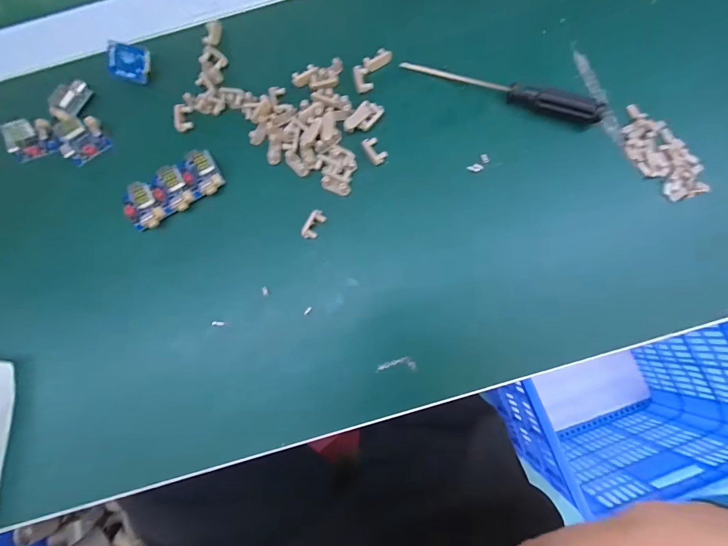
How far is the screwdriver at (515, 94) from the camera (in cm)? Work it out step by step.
Edges: (400, 64), (602, 115)
Physical size parallel to the image plane ≈ 14.0 cm
Size in the image = √((602 - 400)² + (115 - 64)²) = 208 px
Focal length ≈ 330 px
Depth = focal length · physical size / size in the image = 330 · 14.0 / 208 = 22.2 cm
